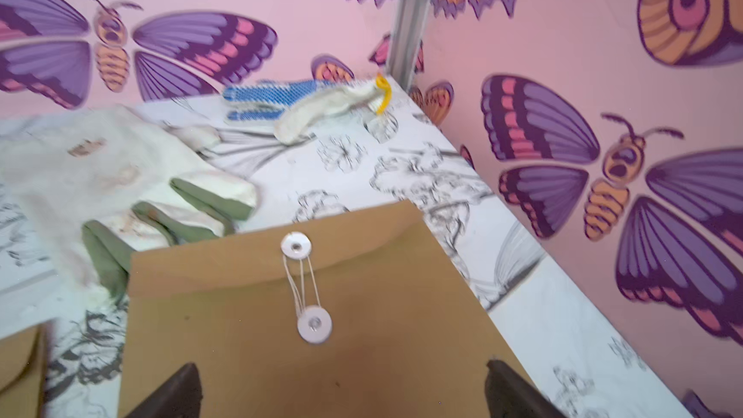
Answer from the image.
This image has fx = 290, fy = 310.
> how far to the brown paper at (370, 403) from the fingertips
10.4 centimeters.
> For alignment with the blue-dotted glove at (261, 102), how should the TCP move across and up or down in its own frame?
Left 10.7 centimeters, up 4.1 centimeters.
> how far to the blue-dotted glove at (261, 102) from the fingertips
35.1 centimeters.
